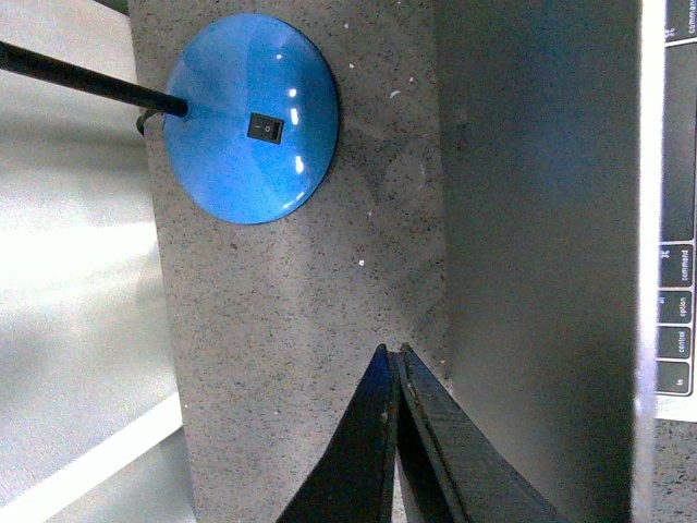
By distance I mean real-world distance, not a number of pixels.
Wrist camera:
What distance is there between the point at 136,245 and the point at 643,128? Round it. Estimated: 0.35 m.
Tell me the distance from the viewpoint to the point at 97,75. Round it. Its depth is about 0.23 m.
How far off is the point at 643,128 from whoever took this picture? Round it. Somewhere near 0.08 m.
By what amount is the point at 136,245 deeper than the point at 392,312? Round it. 0.06 m, approximately.
